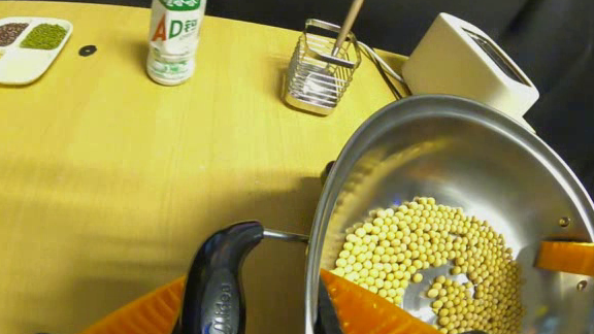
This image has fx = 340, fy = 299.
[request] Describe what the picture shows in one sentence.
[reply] A metal pan holding round, pale yellow beans is tilted over a light wooden table with a white and green bottle, a wire basket, a white appliance and a small white tray on it.
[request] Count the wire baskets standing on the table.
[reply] One wire basket
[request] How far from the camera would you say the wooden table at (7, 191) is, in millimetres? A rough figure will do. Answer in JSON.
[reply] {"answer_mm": 230}
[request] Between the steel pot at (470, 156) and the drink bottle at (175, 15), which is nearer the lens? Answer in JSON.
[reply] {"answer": "steel pot"}
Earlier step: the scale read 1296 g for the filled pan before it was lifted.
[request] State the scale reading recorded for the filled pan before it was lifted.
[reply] 1296 g
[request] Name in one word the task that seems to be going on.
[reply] Pouring
